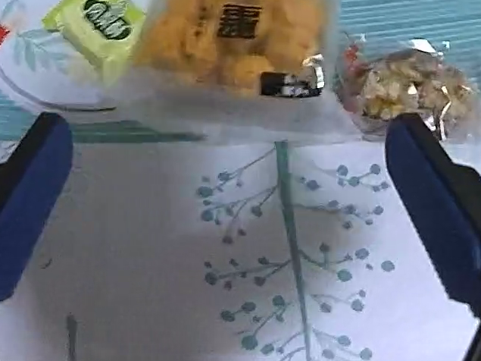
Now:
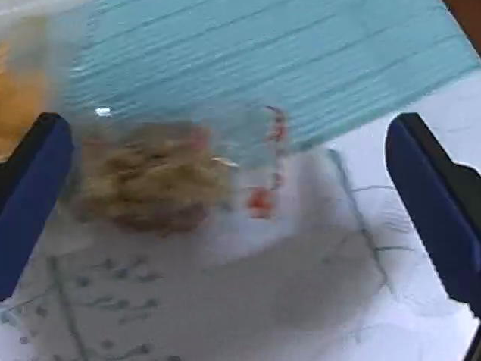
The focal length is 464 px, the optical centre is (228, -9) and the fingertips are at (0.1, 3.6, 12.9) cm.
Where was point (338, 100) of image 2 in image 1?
out of view
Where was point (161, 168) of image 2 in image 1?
[439, 82]
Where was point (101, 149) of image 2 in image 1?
[366, 65]
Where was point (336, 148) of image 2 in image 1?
out of view
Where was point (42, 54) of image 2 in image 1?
out of view
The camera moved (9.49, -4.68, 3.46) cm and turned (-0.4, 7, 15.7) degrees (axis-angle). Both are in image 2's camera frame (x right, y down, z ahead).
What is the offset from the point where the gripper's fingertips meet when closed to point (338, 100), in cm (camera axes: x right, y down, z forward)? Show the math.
In image 1: out of view, so can't triangulate
Depth ≈ 18.3 cm
Right of the camera ≈ 4.5 cm
Down from the camera ≈ 4.5 cm
From the fingertips = (right, down, depth) - fingertips = (4.5, 4.5, 18.3) - (0.1, 3.6, 12.9) = (4.4, 0.9, 5.4) cm
Is that point where the fingertips would close? no
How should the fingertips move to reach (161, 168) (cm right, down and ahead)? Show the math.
In image 1: (439, 82)
Lens distortion: too large to triangulate
Depth ≈ 15.3 cm
Right of the camera ≈ -2.3 cm
Down from the camera ≈ 6.2 cm
From the fingertips = (right, down, depth) - fingertips = (-2.3, 6.2, 15.3) - (0.1, 3.6, 12.9) = (-2.4, 2.6, 2.4) cm
Is that point where the fingertips would close? no
